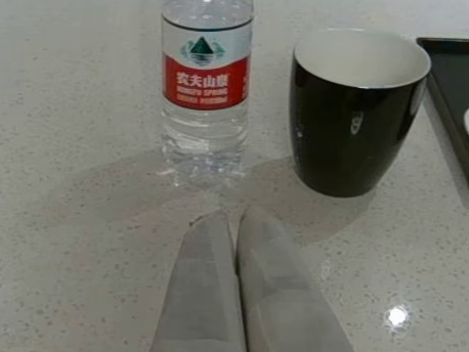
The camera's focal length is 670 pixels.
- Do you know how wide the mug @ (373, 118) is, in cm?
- 8 centimetres
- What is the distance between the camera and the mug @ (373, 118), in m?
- 0.43 metres
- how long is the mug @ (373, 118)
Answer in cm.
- 12 centimetres
